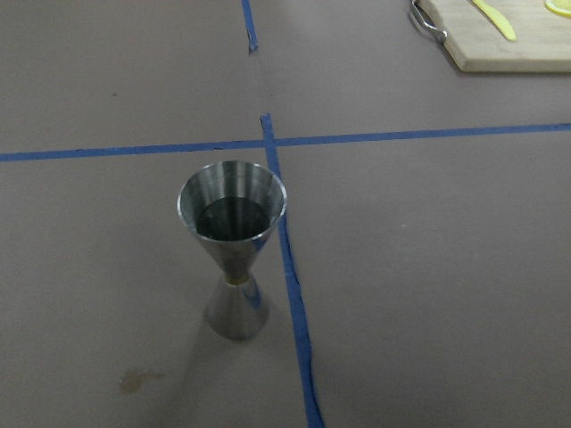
Say whether pixel (195, 152) sits closer to the lens than pixel (303, 382) does. Yes or no? no
Looking at this photo, is pixel (347, 367) farther from the camera than pixel (289, 184)? Yes or no? no
depth of pixel (475, 102)
No need to be exact. 0.46 m
Depth estimate for pixel (543, 253), please. No need to be exact. 0.36 m
